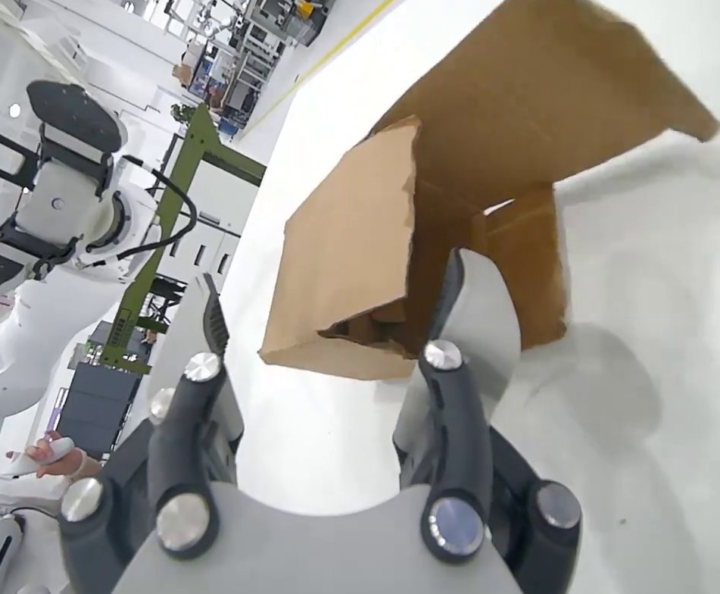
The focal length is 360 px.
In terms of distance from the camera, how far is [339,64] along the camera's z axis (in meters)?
0.469

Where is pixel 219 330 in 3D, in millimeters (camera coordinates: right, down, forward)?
(-39, 9, 99)

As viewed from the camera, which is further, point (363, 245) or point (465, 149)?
point (465, 149)

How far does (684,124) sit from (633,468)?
0.104m

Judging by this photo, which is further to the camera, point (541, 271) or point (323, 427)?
point (323, 427)

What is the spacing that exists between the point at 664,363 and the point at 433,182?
10.0 centimetres

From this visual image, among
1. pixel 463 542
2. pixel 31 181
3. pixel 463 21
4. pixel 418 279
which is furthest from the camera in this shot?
pixel 31 181

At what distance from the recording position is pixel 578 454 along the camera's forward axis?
0.120m

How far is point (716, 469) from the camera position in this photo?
9.0cm

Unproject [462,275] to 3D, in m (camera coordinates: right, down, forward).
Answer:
(0.026, -0.006, 0.093)

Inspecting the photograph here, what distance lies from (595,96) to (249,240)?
57.2 cm

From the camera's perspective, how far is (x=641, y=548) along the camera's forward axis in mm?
98

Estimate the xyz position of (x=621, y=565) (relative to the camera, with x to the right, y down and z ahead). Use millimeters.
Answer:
(73, 75, 101)

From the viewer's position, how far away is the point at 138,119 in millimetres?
4735

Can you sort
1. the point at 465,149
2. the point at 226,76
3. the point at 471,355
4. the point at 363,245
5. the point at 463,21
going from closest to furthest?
the point at 471,355
the point at 363,245
the point at 465,149
the point at 463,21
the point at 226,76

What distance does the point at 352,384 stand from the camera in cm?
24.5

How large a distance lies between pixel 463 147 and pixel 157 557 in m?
0.144

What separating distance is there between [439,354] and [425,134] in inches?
3.51

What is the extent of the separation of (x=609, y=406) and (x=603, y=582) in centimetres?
5.0

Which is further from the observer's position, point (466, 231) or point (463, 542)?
point (466, 231)

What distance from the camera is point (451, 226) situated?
0.162 metres

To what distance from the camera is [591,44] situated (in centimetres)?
9.0

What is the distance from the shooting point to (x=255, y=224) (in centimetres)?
60.4
